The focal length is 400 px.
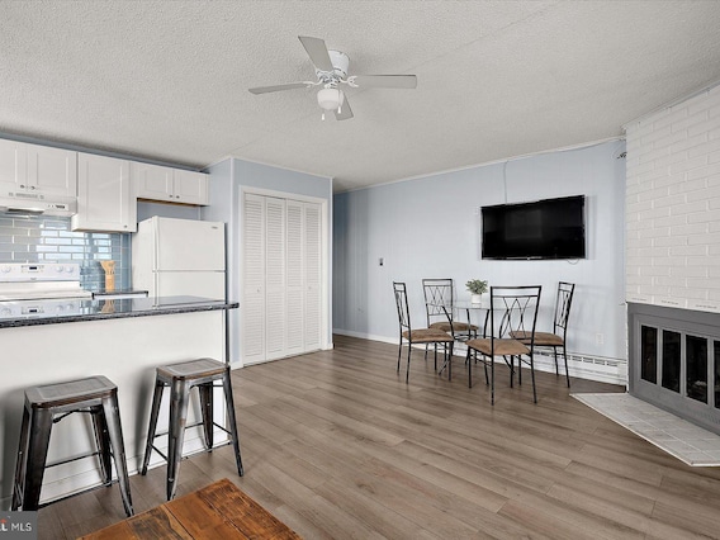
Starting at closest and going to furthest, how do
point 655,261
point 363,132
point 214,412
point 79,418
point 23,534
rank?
point 23,534 < point 79,418 < point 214,412 < point 655,261 < point 363,132

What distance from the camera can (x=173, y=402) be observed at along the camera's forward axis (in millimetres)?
2065

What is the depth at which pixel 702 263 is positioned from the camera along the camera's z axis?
2.87 m

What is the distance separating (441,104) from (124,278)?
3.95 m

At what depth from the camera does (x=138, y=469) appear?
2.31 meters

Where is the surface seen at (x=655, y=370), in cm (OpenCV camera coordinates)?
(248, 84, 336)

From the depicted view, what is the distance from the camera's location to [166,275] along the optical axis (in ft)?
13.8

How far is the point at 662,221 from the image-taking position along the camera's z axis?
3228 mm

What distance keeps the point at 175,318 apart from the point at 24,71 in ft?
6.33

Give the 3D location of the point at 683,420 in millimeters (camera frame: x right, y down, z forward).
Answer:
(2447, 1136, 3037)

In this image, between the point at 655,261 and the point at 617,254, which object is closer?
the point at 655,261

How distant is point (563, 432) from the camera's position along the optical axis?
2.85 m

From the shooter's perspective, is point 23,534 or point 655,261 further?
point 655,261

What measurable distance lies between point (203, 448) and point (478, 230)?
13.1ft

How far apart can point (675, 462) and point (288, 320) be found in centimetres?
410

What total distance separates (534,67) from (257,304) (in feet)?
12.5

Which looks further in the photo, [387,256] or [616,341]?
[387,256]

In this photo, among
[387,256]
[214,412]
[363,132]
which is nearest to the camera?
[214,412]

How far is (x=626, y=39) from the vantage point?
2.30 meters

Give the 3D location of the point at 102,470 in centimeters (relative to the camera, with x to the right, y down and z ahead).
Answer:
(-140, 109, 214)

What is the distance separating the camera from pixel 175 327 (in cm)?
247

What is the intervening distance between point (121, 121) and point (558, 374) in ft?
16.2

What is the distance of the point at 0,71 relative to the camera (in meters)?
2.58
